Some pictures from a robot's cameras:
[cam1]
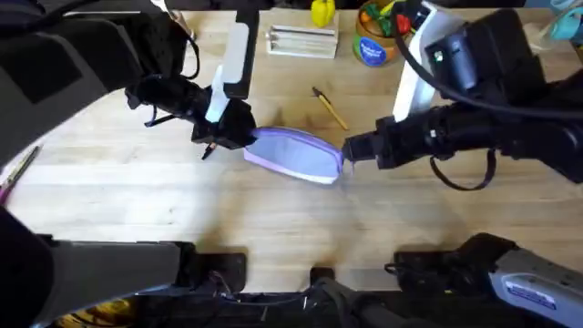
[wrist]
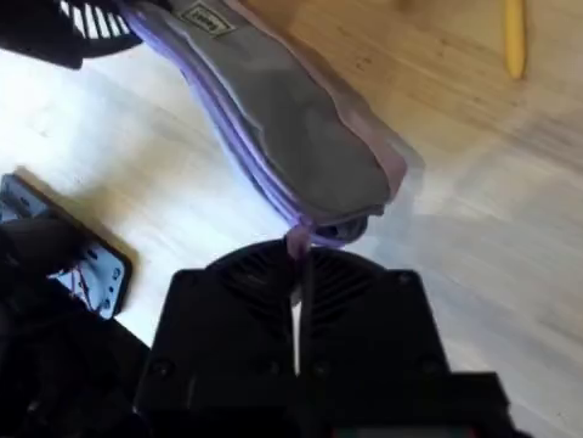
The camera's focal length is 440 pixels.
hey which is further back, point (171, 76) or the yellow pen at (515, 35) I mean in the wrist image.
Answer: point (171, 76)
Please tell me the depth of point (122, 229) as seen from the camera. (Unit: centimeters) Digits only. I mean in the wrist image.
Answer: 44.8
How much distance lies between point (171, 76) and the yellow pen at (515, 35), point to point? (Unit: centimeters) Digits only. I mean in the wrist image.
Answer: 26.9
